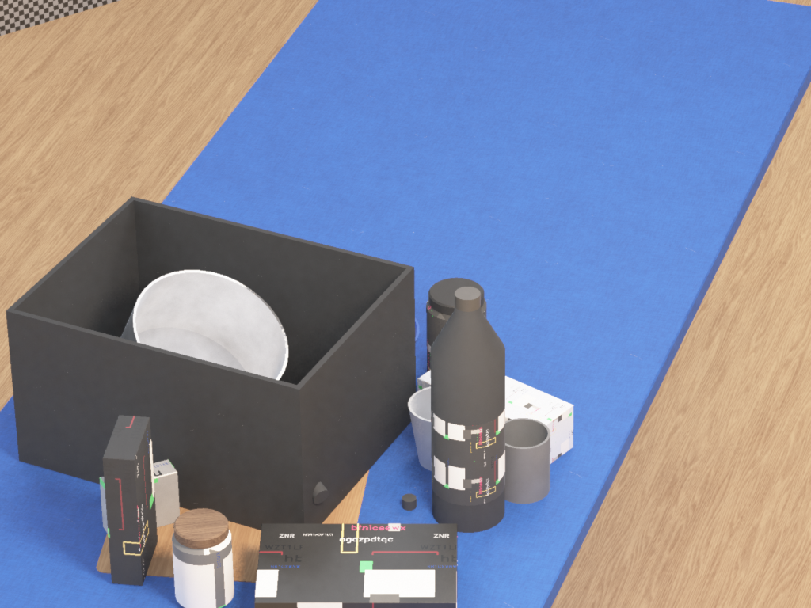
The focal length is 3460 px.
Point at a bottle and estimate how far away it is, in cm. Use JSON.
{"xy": [468, 419], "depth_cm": 405.2}
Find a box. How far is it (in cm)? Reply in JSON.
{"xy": [357, 566], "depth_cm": 397.8}
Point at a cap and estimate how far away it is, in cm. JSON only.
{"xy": [409, 502], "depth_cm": 417.3}
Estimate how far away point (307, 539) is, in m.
4.02
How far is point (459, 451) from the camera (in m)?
4.08
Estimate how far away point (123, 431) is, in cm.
401.0
